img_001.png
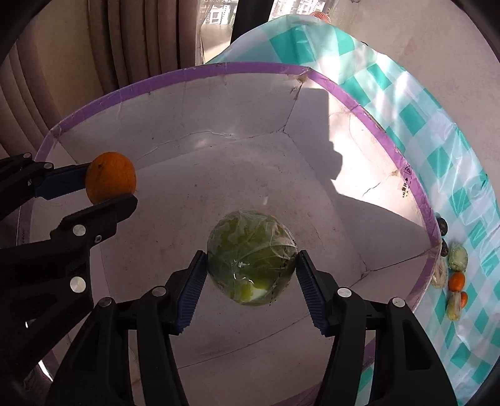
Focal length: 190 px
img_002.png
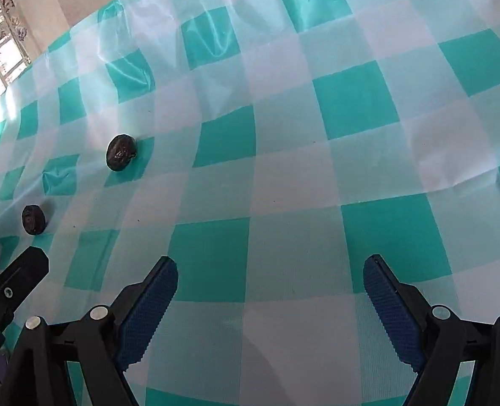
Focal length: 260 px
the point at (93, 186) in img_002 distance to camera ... 25 cm.
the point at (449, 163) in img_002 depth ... 13 cm.
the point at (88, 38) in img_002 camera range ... 22 cm.
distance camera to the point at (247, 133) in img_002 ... 21 cm.
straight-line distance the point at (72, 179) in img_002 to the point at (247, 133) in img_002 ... 22 cm.
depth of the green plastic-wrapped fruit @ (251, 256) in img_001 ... 9 cm.
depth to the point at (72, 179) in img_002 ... 26 cm.
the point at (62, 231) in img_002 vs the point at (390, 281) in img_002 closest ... The point at (390, 281) in img_002.
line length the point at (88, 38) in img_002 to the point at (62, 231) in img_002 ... 23 cm.
